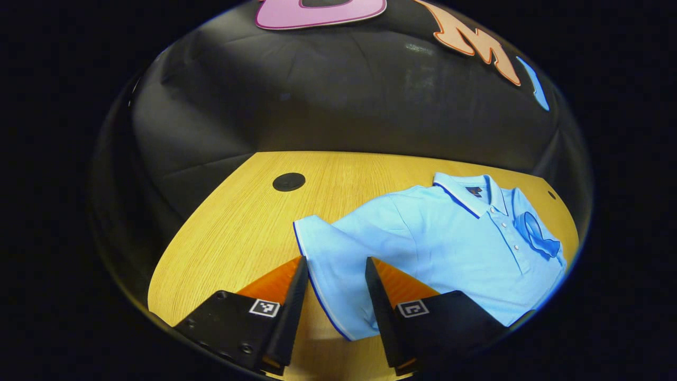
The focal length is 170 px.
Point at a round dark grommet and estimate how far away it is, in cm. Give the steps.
Pixel: (289, 181)
Endpoints: (273, 187), (304, 177)
Apparent size = √((304 - 273)² + (187 - 177)²) = 33 px
Real size ≈ 5.5 cm
Distance = focal length × real size / apparent size = 170 × 5.5 / 33 = 28.3 cm
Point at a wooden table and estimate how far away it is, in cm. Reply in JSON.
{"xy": [238, 222], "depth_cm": 19.1}
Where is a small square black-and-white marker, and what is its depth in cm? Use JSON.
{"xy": [264, 307], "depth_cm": 6.1}
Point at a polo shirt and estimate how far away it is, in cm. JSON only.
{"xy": [449, 248], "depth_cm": 15.6}
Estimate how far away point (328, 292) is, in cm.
11.5
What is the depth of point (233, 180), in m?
0.274
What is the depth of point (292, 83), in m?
0.248
